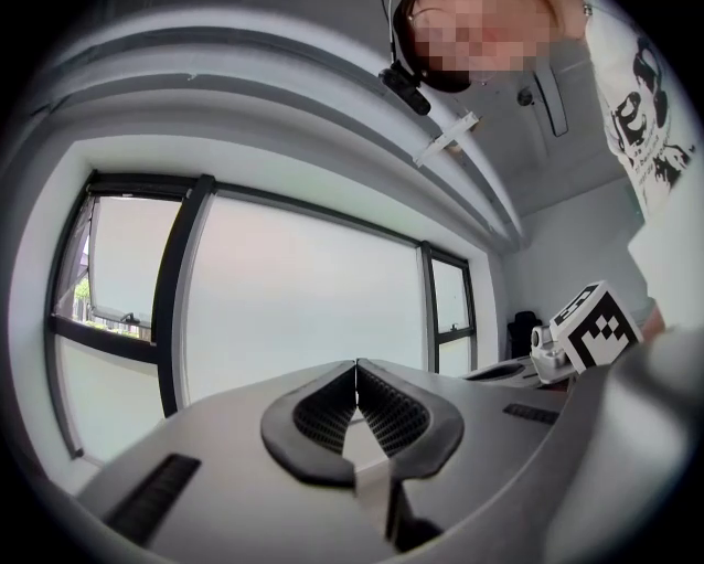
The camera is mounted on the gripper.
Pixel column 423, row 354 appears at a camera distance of 49.6 inches.
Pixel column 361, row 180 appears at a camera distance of 31.7 inches.
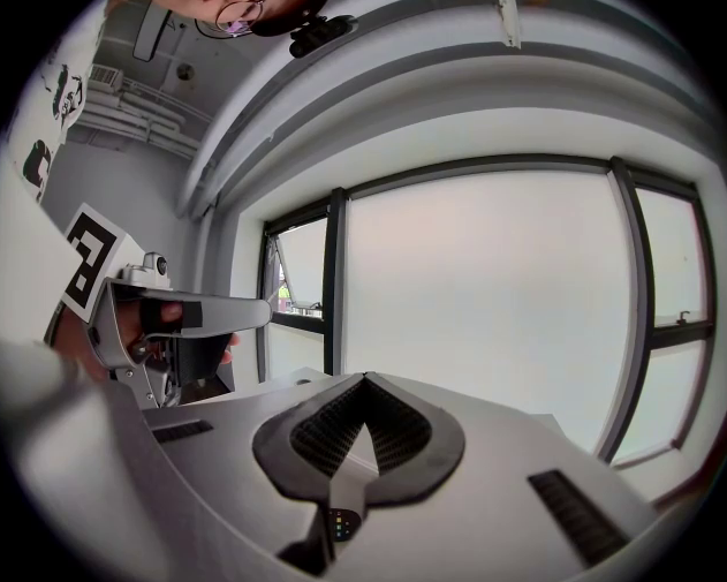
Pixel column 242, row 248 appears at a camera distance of 52.3 inches.
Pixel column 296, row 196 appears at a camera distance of 43.5 inches.
